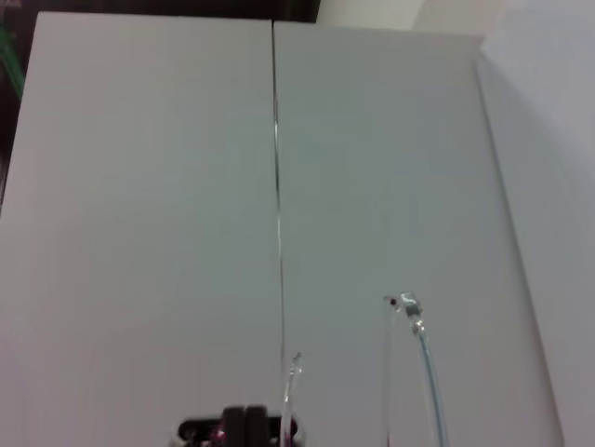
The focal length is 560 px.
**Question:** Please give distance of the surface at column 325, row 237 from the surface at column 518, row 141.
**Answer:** 342 mm

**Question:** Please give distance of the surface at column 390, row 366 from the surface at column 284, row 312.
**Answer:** 163 mm

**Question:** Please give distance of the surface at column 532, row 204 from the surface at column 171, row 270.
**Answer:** 537 mm

